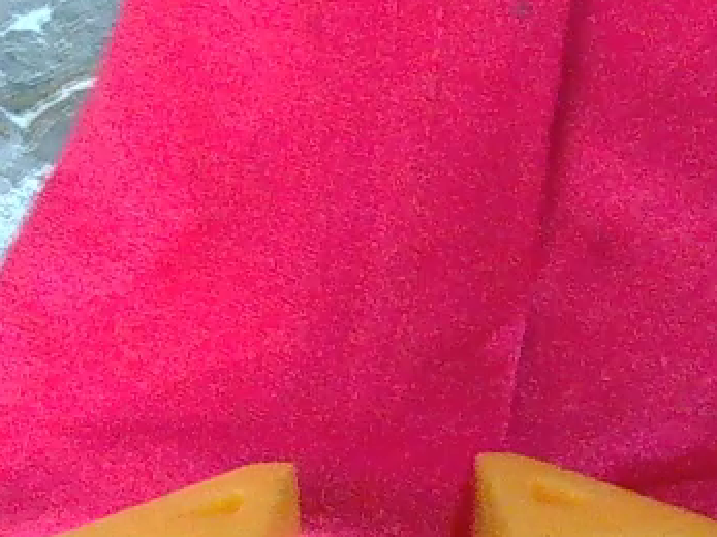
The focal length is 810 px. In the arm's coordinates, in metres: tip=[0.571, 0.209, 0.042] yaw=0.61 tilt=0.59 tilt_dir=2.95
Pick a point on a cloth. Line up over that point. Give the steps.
Cloth: at (563, 108)
Where the gripper would land: (423, 465)
Offset right in the picture: about 0.017 m
Offset up in the picture: about 0.045 m
Picture right, in the arm's axes = (cos(yaw), sin(yaw)) = (cos(0.61), sin(0.61)) = (0.820, 0.573)
Picture up, in the arm's axes = (-sin(yaw), cos(yaw)) = (-0.573, 0.820)
Move = offset right * picture right + offset up * picture up = 0.017 * (0.820, 0.573) + 0.045 * (-0.573, 0.820) = (-0.012, 0.047) m
Goal = tip + move = (0.571, 0.209) + (-0.012, 0.047) = (0.559, 0.256) m
Length of the move = sqrt((-0.012)^2 + 0.047^2) = 0.049 m
Lined up before moving (within 0.02 m)? 0.049 >= 0.02, so no
